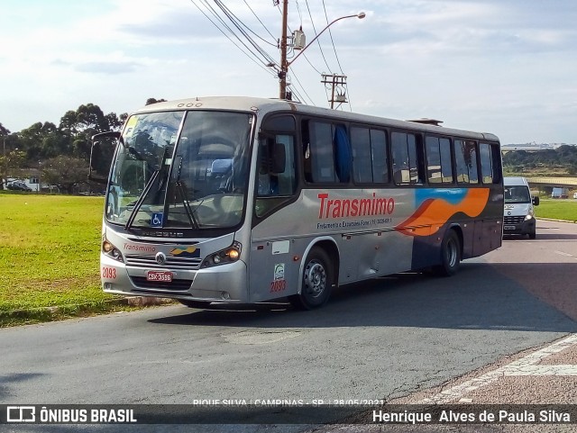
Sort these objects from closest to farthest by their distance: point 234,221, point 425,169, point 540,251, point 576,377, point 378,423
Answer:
point 378,423, point 576,377, point 234,221, point 425,169, point 540,251

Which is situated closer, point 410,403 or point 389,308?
point 410,403

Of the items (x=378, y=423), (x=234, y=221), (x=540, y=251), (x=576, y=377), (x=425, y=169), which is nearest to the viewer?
(x=378, y=423)

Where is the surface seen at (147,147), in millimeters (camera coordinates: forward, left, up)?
(11375, 1929, 949)

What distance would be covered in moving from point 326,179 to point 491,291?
3939 mm

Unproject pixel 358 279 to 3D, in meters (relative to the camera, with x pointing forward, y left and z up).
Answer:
(13.65, -1.15, -1.04)

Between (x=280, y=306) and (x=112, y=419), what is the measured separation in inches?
260

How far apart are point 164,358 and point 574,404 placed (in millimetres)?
4014

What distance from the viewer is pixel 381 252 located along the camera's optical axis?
14.4 m

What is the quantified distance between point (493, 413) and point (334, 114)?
7446 mm

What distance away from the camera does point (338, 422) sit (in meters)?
6.09

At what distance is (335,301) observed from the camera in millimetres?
13531

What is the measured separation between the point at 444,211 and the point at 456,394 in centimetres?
1045

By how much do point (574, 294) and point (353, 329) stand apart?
542 centimetres

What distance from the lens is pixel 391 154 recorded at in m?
14.9

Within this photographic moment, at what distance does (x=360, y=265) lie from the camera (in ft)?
44.9

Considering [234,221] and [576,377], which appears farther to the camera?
[234,221]

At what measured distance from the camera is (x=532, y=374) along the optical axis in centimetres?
764

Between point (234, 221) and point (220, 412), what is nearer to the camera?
point (220, 412)

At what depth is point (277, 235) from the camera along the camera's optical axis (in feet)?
37.3

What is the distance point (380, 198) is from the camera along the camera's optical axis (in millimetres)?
14336

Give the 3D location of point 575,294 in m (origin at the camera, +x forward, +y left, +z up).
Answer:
(13.91, -4.80, -1.31)

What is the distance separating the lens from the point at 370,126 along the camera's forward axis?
46.8 ft
